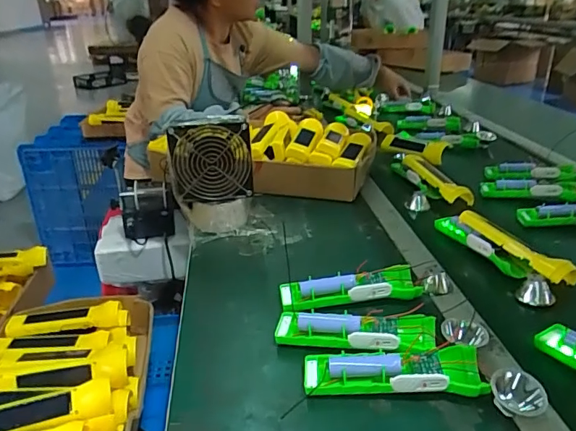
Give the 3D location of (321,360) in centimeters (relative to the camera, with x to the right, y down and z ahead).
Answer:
(3.3, 14.2, 46.1)

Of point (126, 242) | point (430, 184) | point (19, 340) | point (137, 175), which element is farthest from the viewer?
point (137, 175)

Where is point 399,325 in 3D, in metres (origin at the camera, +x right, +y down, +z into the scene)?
(0.115, 0.113, 0.486)

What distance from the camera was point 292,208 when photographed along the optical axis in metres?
0.817

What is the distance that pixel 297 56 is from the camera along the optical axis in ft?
4.812

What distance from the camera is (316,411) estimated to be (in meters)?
0.425

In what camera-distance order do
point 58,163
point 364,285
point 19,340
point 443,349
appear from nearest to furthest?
point 443,349
point 364,285
point 19,340
point 58,163

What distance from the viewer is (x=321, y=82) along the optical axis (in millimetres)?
1498

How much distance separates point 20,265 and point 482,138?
1.003 meters

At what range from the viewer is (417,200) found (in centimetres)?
81.4

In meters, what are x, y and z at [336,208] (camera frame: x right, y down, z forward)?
(0.083, -0.012, 0.800)

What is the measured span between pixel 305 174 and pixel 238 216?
0.521 feet

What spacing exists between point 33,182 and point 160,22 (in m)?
0.982

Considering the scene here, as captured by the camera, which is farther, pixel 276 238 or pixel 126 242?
pixel 126 242

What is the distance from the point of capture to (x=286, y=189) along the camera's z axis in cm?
85.3

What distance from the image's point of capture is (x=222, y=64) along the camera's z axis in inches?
50.67

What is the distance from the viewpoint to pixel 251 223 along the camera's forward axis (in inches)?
29.73

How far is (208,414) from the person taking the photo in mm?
426

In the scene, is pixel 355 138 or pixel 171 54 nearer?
pixel 355 138

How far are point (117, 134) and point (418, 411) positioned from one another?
5.419ft

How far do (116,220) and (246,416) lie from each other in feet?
2.800

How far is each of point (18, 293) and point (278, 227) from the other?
47.4 cm

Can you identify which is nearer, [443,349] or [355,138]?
[443,349]
